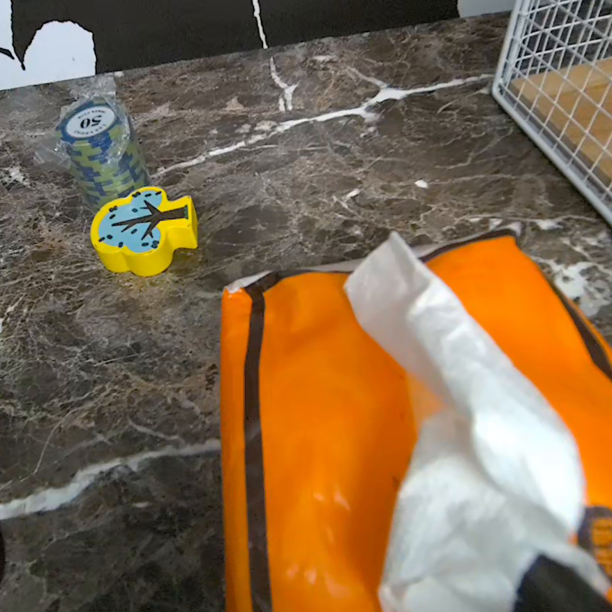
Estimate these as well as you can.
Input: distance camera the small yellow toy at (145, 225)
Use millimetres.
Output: Depth: 243 mm.
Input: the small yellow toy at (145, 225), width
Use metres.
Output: Probably around 0.053 m.
